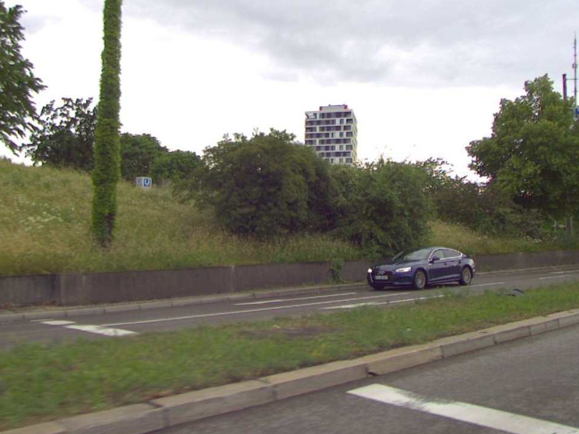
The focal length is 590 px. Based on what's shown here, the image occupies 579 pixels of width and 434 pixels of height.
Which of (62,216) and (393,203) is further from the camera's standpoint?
(393,203)

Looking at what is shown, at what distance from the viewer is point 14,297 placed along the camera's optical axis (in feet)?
47.5

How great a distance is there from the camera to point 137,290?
16.1 m

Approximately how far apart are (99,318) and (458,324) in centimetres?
758

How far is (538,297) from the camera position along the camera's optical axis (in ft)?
41.4

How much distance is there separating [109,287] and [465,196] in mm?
25604

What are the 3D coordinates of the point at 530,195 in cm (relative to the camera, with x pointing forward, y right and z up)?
(3896, 1487, 128)

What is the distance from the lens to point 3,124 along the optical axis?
30954mm

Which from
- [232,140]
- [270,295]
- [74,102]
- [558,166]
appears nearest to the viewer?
[270,295]

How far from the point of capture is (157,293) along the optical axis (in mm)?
16539

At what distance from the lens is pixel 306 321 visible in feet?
30.2

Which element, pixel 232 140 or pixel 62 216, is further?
pixel 232 140

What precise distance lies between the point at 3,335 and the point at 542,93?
37755 mm

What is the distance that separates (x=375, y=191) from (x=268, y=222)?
5.11 m

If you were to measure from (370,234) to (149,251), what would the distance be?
10.2 metres

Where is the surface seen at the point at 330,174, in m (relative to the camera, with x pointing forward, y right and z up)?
(24.97, 1.62, 1.68)

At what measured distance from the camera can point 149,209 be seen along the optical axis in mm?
22351

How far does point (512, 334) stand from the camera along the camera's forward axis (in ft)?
28.7

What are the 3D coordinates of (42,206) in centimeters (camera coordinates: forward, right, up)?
(1971, -850, 35)

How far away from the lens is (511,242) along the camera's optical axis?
108ft

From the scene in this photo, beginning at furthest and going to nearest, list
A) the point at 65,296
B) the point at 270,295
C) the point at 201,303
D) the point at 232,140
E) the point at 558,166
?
the point at 558,166 → the point at 232,140 → the point at 270,295 → the point at 201,303 → the point at 65,296

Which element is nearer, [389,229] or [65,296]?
[65,296]

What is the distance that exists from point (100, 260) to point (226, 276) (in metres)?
4.02
